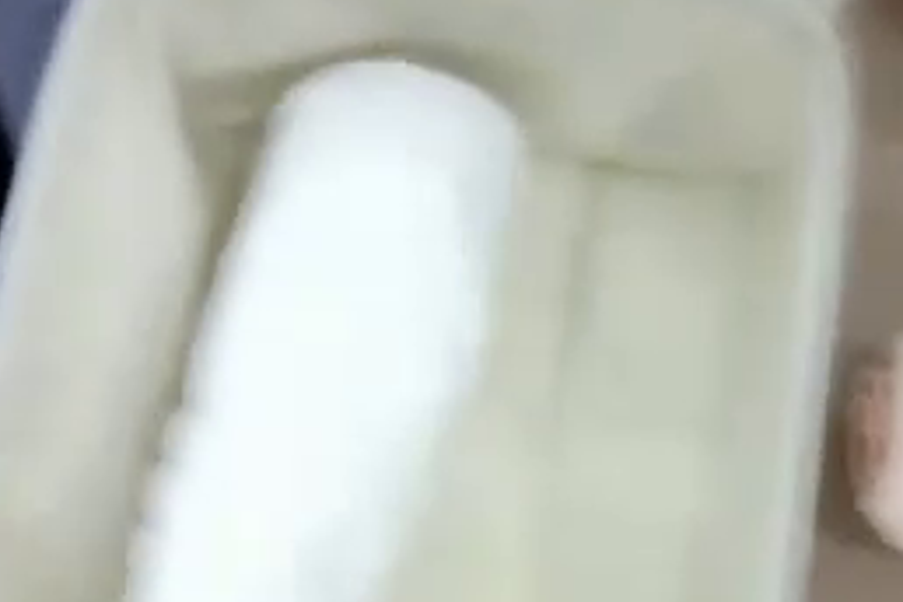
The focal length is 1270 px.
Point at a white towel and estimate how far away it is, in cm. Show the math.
Position in the image: (323, 379)
Edge pixels: (198, 336), (463, 425)
Size in pixels = sqrt((463 - 198)^2 + (425 - 336)^2) = 280 px
Real size: about 8.9 cm
Distance from the camera = focal length * real size / size in pixels = 1270 * 8.9 / 280 = 40.4 cm
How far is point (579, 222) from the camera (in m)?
0.463
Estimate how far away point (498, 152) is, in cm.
41.6
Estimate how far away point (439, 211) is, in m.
0.397
